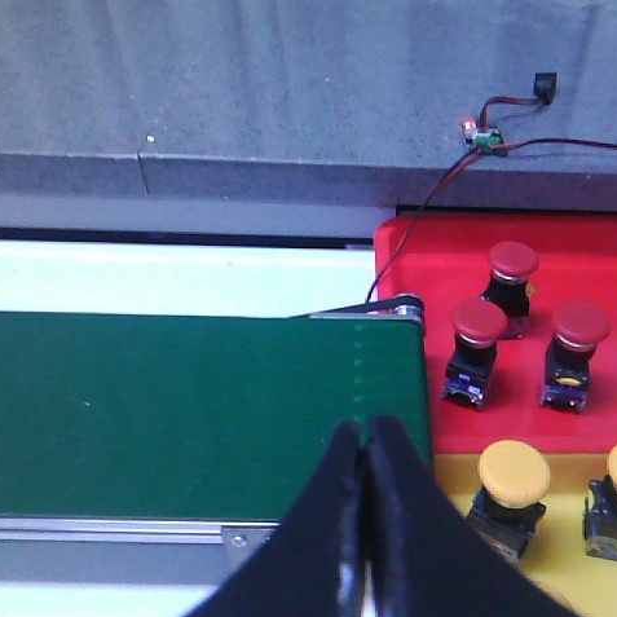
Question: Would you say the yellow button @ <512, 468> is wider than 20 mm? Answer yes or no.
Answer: Yes.

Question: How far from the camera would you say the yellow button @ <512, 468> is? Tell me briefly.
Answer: 337 mm from the camera.

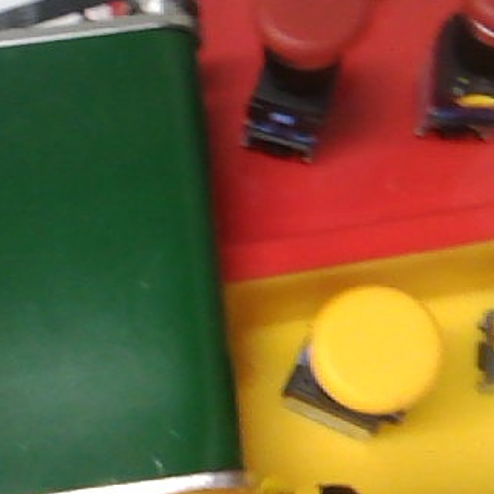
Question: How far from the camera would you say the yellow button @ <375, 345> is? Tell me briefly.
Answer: 216 mm from the camera.

